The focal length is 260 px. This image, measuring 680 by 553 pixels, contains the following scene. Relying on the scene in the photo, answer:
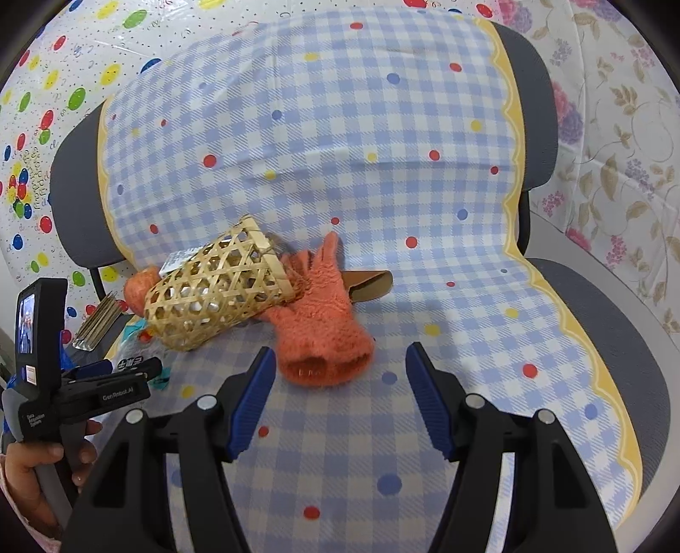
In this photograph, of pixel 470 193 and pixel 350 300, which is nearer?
pixel 350 300

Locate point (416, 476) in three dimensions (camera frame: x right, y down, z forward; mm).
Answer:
(47, 116, 125)

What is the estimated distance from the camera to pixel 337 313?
0.220m

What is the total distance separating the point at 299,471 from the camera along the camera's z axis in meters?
0.133

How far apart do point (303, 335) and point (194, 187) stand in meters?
0.215

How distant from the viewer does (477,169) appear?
25.6 cm

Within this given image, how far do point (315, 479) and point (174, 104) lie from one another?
0.384 meters

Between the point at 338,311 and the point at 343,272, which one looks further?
the point at 343,272

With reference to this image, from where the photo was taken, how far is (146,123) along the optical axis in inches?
8.29

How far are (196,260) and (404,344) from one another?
0.635 ft

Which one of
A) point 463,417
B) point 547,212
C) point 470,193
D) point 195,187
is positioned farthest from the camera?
point 547,212

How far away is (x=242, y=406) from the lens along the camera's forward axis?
7.6 cm

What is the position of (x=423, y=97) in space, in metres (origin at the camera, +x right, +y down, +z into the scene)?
(0.091, -0.206, 0.220)

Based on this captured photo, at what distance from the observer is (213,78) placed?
0.197 metres

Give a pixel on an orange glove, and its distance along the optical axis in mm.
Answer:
(324, 314), 218 mm

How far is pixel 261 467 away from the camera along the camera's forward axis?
13.4 cm

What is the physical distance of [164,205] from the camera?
261 millimetres

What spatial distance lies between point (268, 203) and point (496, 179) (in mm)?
276
